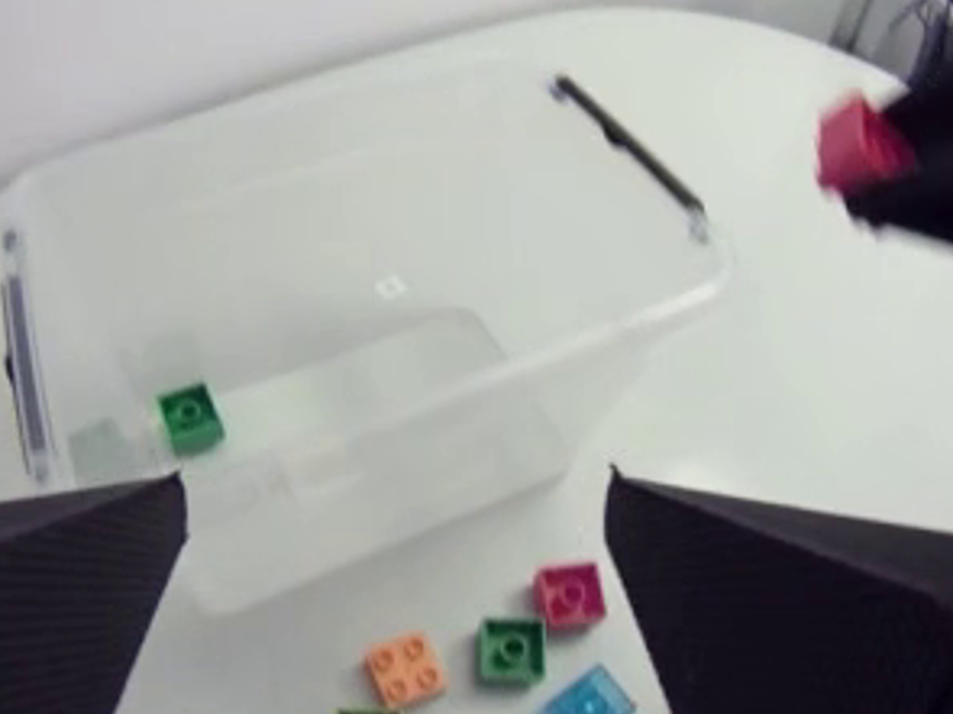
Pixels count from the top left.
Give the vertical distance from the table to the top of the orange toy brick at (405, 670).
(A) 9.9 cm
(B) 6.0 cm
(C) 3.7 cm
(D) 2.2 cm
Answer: (D)
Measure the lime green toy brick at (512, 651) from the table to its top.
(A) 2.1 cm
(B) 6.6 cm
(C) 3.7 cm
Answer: (A)
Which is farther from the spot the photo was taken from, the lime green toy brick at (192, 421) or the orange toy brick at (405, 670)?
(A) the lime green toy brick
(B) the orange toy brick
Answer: (A)
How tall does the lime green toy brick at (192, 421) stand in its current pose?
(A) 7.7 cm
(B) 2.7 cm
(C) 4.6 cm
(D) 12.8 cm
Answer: (B)
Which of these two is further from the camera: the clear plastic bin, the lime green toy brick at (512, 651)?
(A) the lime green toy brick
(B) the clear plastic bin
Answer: (B)
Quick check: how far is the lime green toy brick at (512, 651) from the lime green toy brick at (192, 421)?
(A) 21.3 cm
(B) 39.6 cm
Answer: (A)
